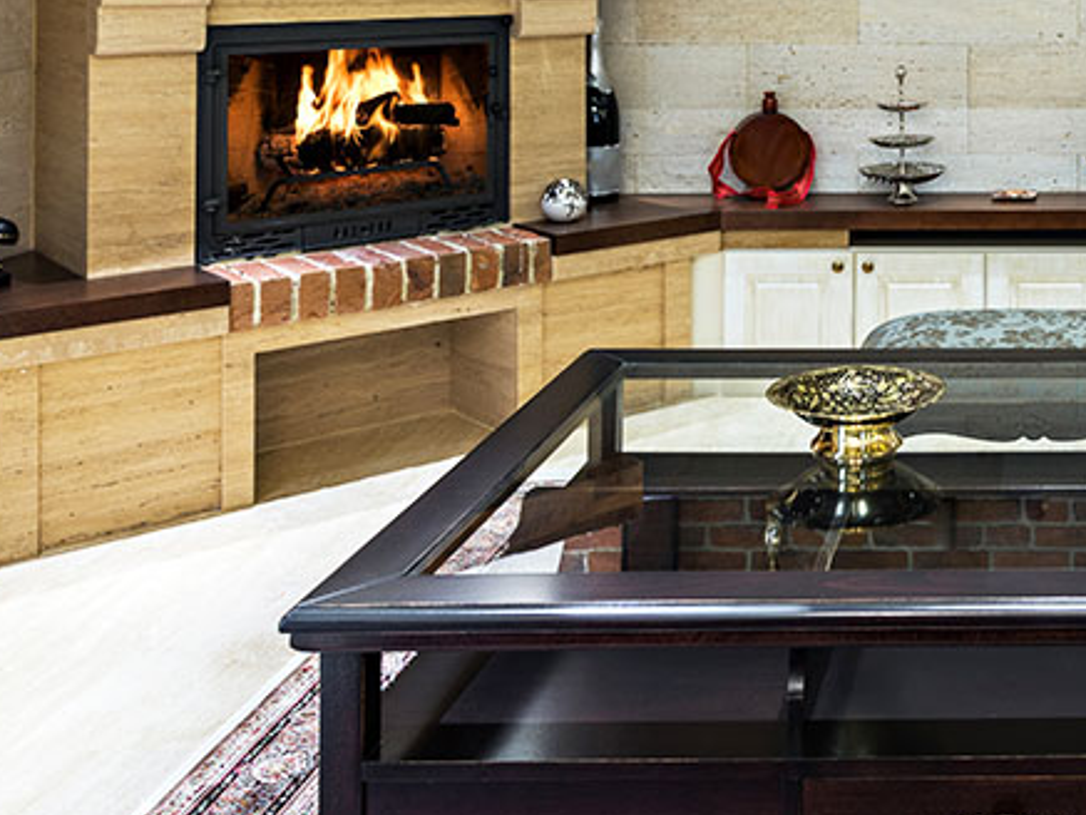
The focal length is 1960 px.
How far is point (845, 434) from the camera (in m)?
2.838
